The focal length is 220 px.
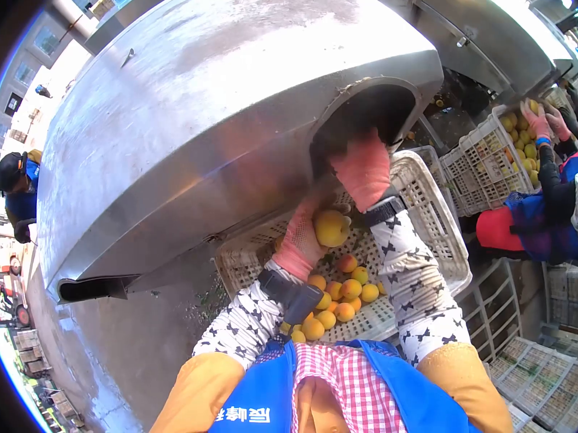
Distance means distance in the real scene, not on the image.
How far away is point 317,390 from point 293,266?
0.617 feet

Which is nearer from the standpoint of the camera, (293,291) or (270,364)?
(270,364)

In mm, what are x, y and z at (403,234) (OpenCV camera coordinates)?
(160, 25, 280)

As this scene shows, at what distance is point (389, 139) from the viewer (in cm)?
38.4

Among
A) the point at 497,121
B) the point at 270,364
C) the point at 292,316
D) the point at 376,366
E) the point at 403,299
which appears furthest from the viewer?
the point at 497,121

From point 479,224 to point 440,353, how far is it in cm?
76.8

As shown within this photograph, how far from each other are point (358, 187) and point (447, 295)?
0.693ft

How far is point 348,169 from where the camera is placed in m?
0.30

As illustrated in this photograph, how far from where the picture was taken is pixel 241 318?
12.02 inches

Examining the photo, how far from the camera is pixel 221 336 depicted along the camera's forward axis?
0.29m

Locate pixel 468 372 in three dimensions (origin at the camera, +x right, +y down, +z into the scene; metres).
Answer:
(0.185, 0.168, 0.131)

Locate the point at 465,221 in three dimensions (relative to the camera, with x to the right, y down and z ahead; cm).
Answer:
(110.5, 2.8, 107.9)

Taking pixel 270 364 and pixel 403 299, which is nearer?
pixel 270 364

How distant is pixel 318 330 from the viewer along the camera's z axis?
0.55 meters

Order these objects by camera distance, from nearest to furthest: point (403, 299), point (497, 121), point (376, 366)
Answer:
point (376, 366), point (403, 299), point (497, 121)

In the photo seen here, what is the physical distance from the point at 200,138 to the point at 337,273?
23.70 inches

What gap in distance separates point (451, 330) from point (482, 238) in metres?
0.72

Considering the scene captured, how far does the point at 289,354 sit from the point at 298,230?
0.585ft

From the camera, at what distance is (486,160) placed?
0.58m

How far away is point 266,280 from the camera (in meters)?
0.33

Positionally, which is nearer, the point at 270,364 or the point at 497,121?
the point at 270,364

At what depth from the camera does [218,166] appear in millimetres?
216

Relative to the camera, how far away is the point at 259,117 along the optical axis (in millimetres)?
199
